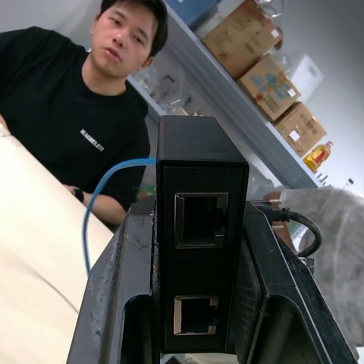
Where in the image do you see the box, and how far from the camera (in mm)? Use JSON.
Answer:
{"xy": [199, 159], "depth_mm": 67}

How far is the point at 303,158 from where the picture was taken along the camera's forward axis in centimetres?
177.9

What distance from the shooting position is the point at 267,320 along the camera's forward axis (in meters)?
0.06

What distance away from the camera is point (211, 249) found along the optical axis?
7.2 centimetres

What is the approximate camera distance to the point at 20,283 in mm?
300

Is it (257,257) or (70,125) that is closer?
(257,257)

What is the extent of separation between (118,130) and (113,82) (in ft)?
0.45

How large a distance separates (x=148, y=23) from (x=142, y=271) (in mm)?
832

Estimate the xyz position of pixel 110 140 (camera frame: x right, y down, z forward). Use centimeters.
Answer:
(-20.9, -12.2, 87.1)

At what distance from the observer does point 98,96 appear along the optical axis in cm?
84.7

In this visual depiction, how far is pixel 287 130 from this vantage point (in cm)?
169.3

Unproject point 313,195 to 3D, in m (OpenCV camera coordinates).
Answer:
(0.467, 0.050, 1.108)

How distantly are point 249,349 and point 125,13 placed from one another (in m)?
0.83

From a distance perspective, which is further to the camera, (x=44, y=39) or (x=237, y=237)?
(x=44, y=39)

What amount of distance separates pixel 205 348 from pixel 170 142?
0.185ft

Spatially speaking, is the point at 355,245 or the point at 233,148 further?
the point at 355,245

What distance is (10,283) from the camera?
28.9cm

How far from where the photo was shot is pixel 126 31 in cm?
75.2
